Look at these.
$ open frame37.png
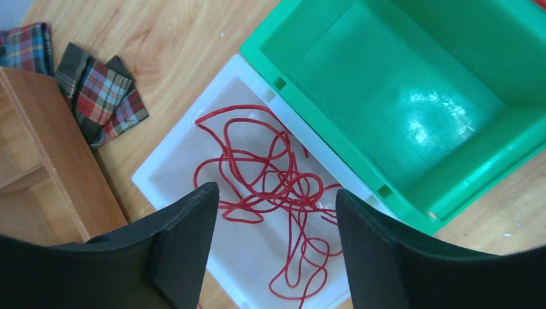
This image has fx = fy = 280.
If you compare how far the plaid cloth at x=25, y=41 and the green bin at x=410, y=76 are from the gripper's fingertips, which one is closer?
The green bin.
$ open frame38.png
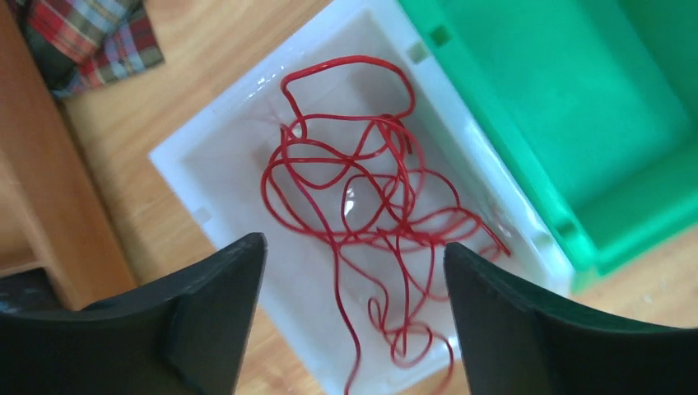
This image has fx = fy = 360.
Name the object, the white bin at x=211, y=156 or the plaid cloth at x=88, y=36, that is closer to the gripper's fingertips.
The white bin.
